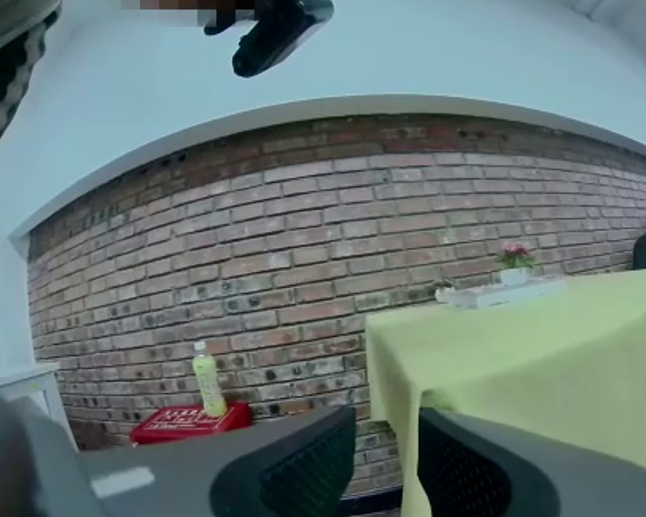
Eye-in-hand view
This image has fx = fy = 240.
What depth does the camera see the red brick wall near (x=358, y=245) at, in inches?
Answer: Maybe 30.1in.
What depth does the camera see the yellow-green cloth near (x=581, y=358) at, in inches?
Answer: Maybe 4.1in.
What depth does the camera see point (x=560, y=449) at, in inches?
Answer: Maybe 1.4in.
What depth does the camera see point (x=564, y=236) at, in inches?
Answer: Maybe 26.4in.
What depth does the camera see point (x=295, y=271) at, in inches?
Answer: Maybe 30.5in.
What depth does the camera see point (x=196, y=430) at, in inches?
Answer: Maybe 21.9in.
